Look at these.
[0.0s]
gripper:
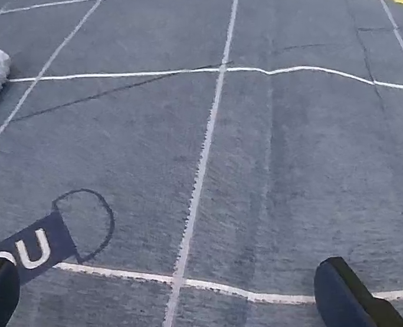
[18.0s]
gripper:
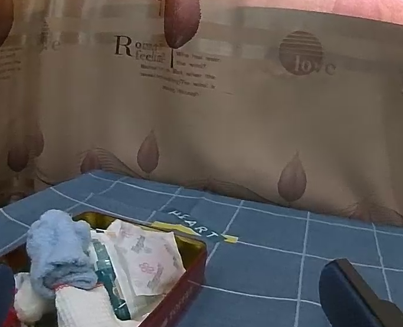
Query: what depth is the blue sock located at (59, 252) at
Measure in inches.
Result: Around 11.6 in
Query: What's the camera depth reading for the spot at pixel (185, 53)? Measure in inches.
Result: Around 24.1 in
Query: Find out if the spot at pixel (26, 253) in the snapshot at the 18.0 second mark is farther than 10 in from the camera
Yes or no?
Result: Yes
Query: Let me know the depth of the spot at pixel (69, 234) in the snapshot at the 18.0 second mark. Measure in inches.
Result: Around 12.9 in
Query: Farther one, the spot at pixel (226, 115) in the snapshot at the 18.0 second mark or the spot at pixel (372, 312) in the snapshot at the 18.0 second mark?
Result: The spot at pixel (226, 115) in the snapshot at the 18.0 second mark
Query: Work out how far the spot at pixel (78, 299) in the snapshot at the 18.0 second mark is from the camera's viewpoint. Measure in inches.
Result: Around 10.8 in
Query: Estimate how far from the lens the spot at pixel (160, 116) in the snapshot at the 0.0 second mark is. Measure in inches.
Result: Around 7.3 in
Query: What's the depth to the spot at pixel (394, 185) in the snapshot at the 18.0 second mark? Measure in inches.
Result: Around 23.6 in
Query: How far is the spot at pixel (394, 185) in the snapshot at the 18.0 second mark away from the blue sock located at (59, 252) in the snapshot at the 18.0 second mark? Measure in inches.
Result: Around 22.3 in
